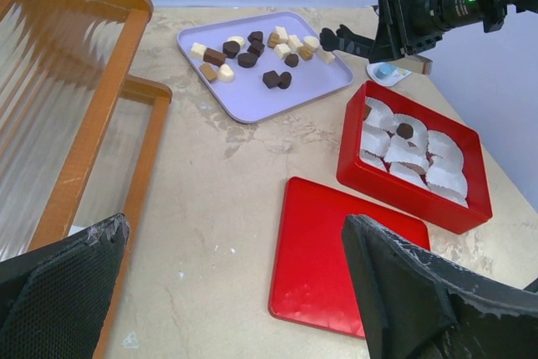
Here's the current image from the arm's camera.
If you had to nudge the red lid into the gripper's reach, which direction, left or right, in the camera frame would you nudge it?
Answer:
left
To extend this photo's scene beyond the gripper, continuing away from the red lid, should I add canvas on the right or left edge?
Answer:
left
